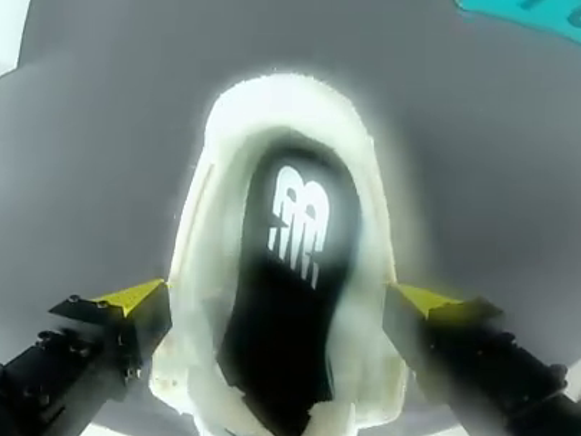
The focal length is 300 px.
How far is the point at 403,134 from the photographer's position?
7.32 inches

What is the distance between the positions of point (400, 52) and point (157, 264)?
0.745 ft

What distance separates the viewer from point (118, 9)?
167 mm

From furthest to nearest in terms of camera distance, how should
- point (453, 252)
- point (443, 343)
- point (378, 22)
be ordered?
point (453, 252) > point (378, 22) > point (443, 343)

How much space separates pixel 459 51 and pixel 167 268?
0.27 metres

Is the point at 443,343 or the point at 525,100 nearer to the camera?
the point at 443,343

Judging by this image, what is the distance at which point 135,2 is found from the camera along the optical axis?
0.545 ft

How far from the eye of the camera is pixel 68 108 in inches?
7.18

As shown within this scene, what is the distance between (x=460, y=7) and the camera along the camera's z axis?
0.17m

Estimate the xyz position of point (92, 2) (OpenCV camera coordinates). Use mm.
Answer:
(-166, -173, 164)

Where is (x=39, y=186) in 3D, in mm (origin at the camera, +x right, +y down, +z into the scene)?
(-215, -18, 195)

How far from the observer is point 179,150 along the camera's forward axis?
0.619 feet

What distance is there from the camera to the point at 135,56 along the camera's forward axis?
0.576ft

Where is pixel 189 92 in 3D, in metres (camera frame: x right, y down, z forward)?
(-0.068, -0.082, 0.181)

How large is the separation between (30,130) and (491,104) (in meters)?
0.38

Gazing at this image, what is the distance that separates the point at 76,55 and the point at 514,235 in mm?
385

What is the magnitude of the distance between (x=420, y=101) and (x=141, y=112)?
0.19 metres

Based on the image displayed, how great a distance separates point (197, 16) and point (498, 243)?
284mm

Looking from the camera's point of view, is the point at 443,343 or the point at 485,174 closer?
the point at 443,343

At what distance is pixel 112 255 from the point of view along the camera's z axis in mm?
204

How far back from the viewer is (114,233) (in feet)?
0.66

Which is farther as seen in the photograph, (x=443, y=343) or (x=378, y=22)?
(x=378, y=22)

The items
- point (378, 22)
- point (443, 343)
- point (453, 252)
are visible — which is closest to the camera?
point (443, 343)
